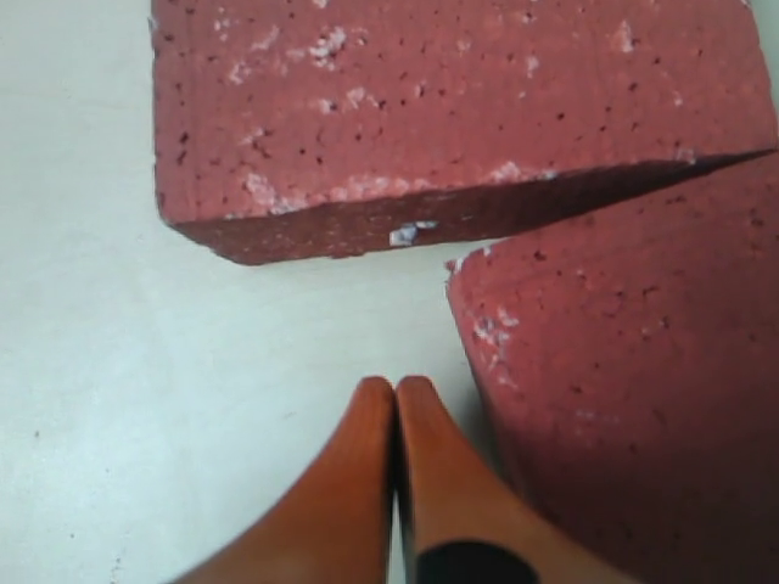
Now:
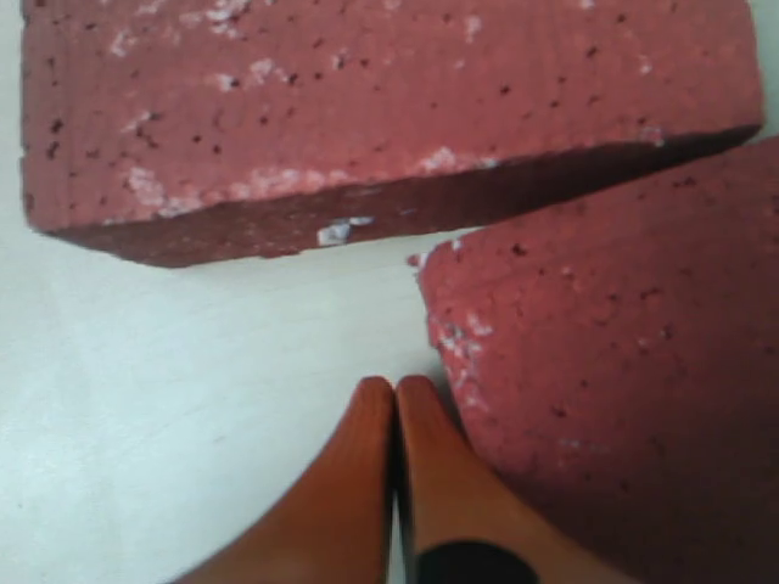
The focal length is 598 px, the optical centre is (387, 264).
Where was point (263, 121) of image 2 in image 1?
[358, 137]
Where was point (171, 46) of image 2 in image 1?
[279, 76]
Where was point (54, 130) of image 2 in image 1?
[182, 142]
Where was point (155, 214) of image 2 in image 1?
[268, 212]
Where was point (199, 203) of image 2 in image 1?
[305, 203]
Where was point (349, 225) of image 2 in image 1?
[416, 229]
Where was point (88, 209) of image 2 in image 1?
[212, 206]
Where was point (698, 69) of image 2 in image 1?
[721, 103]
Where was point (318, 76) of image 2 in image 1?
[403, 102]
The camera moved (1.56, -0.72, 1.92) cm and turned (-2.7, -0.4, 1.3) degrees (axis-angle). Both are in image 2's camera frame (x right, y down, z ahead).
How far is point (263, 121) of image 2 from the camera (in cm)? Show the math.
Same point in image 1: (358, 137)
Lens distortion: small
Corrected for the turn = (358, 137) rotated by (2.7, 0.4, -1.3) degrees = (359, 108)
Parallax in x = 359 − 263 = 96 px
Pixels from centre = 359 − 387 = -28 px
Depth = (focal length × move right − pixels from centre × move ahead) / parallax = (598 × 1.56 − (-28) × 1.92) / 96 = (932.88 − (-53.76)) / 96 = 986.64 / 96 = 10.3 cm
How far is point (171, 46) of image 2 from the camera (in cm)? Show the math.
Same point in image 1: (279, 76)
Lens distortion: small
Corrected for the turn = (279, 76) rotated by (2.7, 0.4, -1.3) degrees = (277, 47)
Parallax in x = 277 − 171 = 106 px
Pixels from centre = 277 − 387 = -110 px
Depth = (focal length × move right − pixels from centre × move ahead) / parallax = (598 × 1.56 − (-110) × 1.92) / 106 = (932.88 − (-211.2)) / 106 = 1144.08 / 106 = 10.8 cm
